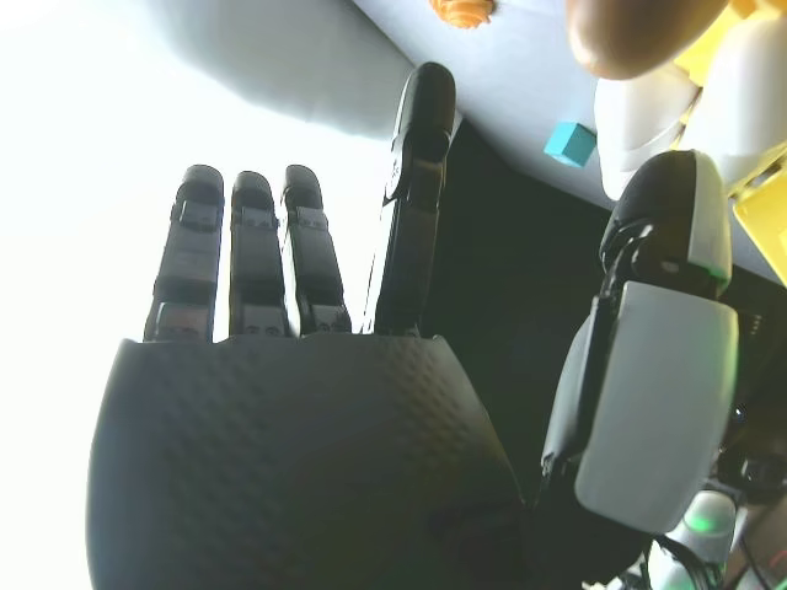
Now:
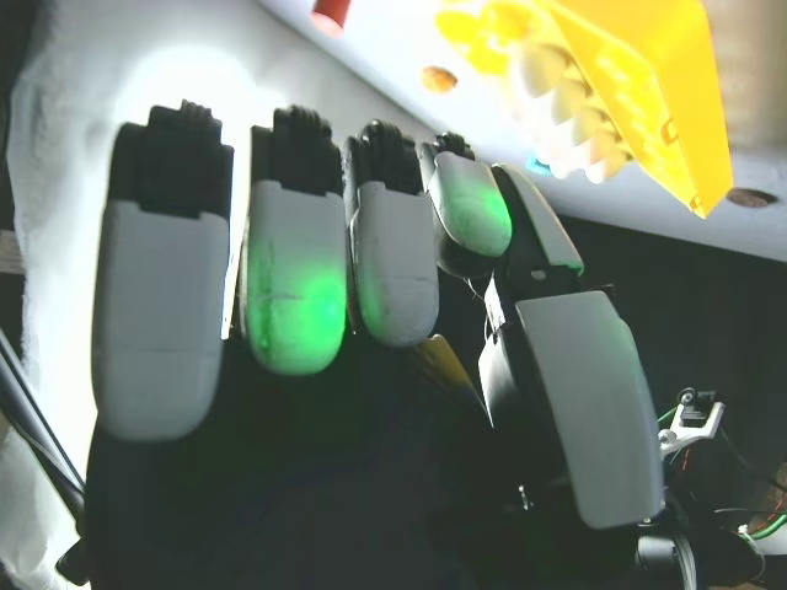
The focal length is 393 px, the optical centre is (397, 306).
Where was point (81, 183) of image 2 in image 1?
out of view
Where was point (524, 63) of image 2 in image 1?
[765, 66]
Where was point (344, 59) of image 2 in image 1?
out of view
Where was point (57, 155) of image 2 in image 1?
out of view
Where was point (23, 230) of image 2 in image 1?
out of view
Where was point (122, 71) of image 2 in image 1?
out of view
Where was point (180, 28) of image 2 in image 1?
out of view
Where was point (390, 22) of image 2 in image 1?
out of view
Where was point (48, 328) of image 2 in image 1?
out of view
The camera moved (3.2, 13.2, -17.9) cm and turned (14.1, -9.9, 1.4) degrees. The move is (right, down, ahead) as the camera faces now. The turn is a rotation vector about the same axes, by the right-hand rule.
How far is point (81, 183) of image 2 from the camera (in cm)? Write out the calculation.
Match in image 1: out of view, so can't triangulate
Depth ≈ 39.2 cm
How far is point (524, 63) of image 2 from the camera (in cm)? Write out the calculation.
Match in image 1: (765, 66)
Lens distortion: too large to triangulate
Depth ≈ 28.1 cm
